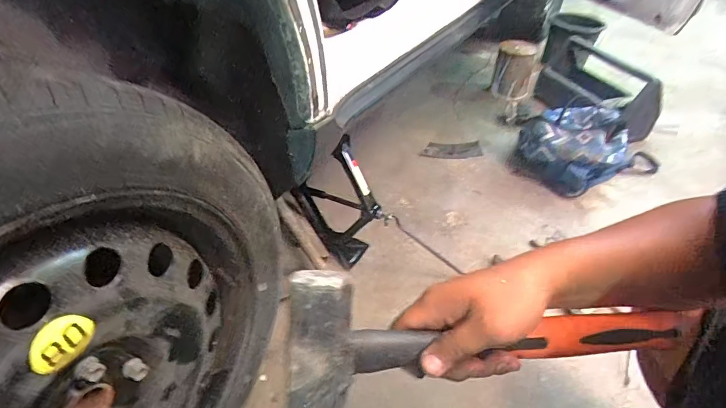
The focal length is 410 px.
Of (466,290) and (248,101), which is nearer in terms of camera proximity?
(466,290)

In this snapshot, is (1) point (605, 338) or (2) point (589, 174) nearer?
(1) point (605, 338)

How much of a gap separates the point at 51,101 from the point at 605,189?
151.8cm

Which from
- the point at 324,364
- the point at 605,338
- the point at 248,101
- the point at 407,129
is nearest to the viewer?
the point at 324,364

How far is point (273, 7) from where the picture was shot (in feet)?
1.420

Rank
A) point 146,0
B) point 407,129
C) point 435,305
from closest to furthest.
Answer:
point 435,305 < point 146,0 < point 407,129

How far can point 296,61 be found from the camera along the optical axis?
489mm

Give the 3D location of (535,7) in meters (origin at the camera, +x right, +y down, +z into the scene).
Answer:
(0.957, -1.090, 2.278)

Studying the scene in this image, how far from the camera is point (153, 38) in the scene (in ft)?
1.737

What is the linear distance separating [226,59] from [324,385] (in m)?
0.418

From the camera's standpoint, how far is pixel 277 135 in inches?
24.04

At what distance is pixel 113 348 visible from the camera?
0.475m

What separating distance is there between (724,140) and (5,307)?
6.928ft

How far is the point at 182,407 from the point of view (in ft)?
1.839

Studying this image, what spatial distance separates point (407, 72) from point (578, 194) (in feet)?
2.551

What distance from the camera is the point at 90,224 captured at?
0.396 m

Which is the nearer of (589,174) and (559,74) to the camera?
(589,174)

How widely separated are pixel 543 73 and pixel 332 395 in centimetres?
182.2

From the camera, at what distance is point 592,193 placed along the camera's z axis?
4.492 feet

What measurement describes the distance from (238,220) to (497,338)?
36.4 centimetres

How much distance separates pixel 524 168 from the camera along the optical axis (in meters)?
1.406

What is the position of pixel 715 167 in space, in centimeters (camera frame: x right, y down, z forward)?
(131.1, -13.4, 153.3)

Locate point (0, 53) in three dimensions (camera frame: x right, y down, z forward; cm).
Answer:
(-39.8, -16.6, 45.3)
